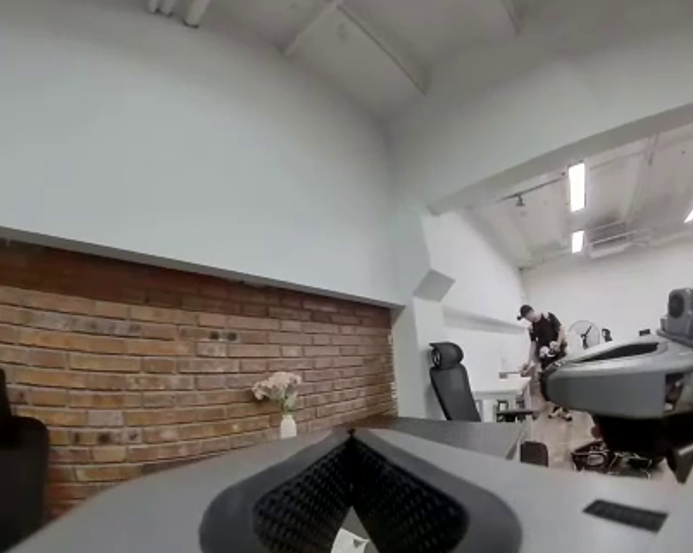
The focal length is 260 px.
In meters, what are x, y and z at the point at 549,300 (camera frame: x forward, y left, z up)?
(4.728, -4.337, -0.454)

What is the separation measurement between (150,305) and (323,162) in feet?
3.913

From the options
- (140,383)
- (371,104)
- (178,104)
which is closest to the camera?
(140,383)

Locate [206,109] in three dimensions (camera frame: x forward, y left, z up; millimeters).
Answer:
(1020, 644, 783)

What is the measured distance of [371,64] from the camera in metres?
1.759

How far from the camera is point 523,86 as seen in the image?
1395 mm

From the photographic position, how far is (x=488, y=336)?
3.210m

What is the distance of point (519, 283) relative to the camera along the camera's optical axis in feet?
16.806

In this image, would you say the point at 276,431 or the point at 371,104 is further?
the point at 371,104

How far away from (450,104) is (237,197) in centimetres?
182.8

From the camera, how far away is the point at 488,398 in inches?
65.41

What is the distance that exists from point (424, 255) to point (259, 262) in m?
1.071

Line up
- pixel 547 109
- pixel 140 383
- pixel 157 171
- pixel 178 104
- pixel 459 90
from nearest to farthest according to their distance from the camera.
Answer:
1. pixel 140 383
2. pixel 157 171
3. pixel 178 104
4. pixel 547 109
5. pixel 459 90

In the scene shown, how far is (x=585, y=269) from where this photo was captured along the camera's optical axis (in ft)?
14.097

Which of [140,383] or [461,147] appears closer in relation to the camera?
[140,383]

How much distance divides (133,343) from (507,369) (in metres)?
4.437

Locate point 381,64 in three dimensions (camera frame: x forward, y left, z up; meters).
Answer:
(1.764, -0.274, 1.691)

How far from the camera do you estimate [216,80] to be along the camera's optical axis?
1.097 metres

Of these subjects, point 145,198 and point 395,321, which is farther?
point 395,321

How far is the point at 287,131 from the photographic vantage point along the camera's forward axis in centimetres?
135.9

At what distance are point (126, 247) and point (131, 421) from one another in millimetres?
569

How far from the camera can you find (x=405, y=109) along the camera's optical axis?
214.9cm

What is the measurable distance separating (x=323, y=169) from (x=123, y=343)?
1308mm
